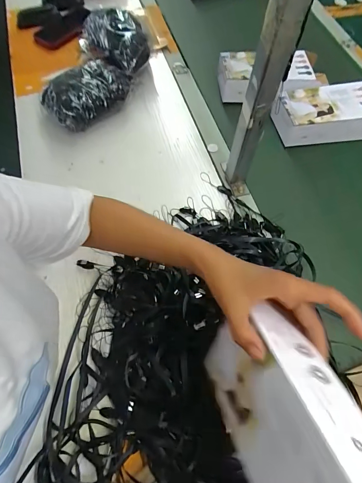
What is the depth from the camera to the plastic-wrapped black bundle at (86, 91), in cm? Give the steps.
Edge pixels: (53, 116), (117, 67)
Actual size across the view ≈ 16.1 cm
Apparent size = sqrt((117 - 53)^2 + (116 - 67)^2) = 81 px
Focal length ≈ 310 px
Depth = focal length * actual size / apparent size = 310 * 16.1 / 81 = 61.6 cm
